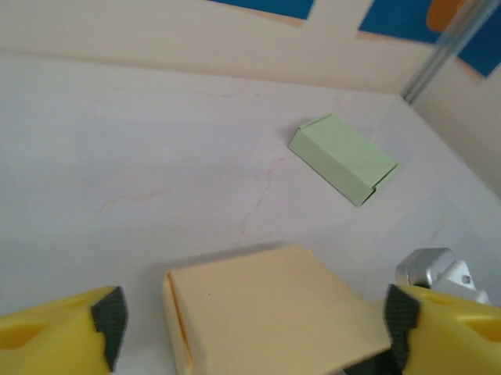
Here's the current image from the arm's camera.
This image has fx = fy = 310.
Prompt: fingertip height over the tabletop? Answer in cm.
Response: About 21.5 cm

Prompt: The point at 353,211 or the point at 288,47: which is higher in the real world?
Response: The point at 288,47

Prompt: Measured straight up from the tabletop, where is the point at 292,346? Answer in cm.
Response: About 8.6 cm

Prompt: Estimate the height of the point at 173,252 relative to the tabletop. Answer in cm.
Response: About 0.0 cm

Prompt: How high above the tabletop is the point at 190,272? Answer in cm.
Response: About 4.3 cm

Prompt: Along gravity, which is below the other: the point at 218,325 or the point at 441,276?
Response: The point at 218,325

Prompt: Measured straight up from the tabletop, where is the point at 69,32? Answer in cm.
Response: About 4.2 cm

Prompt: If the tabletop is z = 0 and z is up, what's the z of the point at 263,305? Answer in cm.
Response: About 6.8 cm

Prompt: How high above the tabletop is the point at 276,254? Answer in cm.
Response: About 4.0 cm

